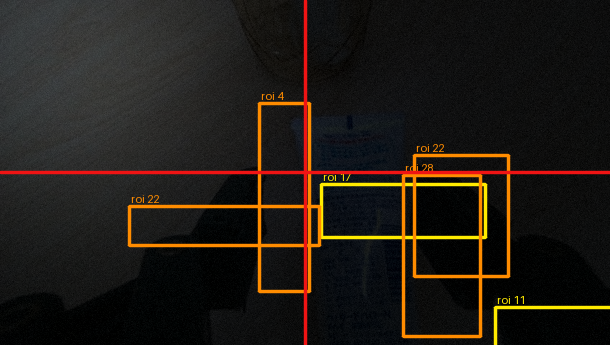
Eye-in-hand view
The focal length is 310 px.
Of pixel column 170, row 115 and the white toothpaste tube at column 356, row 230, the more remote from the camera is pixel column 170, row 115.
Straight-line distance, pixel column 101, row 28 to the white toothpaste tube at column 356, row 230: 0.220m.
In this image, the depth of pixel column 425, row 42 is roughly 0.193m.
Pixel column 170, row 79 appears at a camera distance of 0.198m.
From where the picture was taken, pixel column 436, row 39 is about 0.193m away.
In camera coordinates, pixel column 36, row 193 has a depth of 0.183m.
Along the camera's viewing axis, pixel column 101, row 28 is 0.214m out.
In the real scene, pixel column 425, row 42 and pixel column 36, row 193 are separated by 0.251m, point to point.
